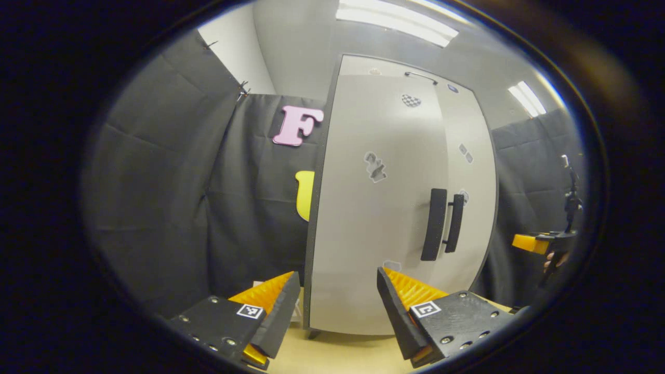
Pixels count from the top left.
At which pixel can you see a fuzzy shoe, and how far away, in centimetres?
Fuzzy shoe not found.
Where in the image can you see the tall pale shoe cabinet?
(385,130)
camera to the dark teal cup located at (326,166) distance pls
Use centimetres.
No dark teal cup in view.
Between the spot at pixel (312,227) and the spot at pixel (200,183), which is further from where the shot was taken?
The spot at pixel (200,183).
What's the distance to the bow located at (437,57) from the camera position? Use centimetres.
No bow in view.
